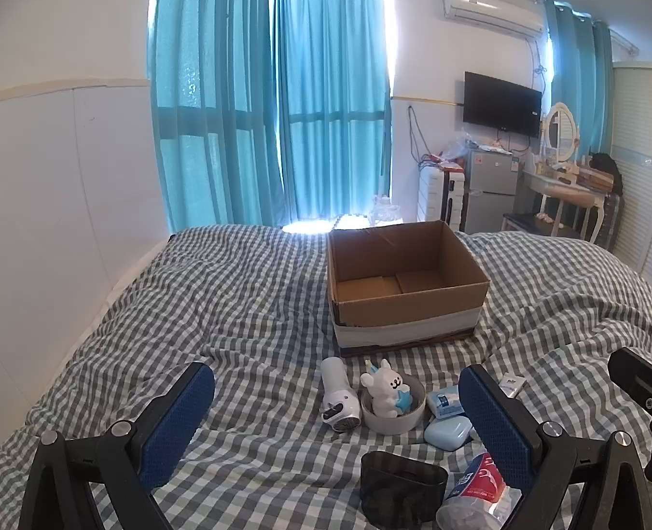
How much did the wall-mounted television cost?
I can't tell its price from the photo.
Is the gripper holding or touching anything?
No, its jaws are open and aren't holding anything.
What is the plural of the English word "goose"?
It's "geese".
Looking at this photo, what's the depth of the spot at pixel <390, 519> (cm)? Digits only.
16.9
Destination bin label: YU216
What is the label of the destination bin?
It's YU216.
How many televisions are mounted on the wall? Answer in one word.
One
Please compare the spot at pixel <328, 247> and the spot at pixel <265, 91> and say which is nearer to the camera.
spot at pixel <328, 247>
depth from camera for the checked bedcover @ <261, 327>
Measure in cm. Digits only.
46.2
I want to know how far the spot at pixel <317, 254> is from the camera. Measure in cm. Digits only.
66.5
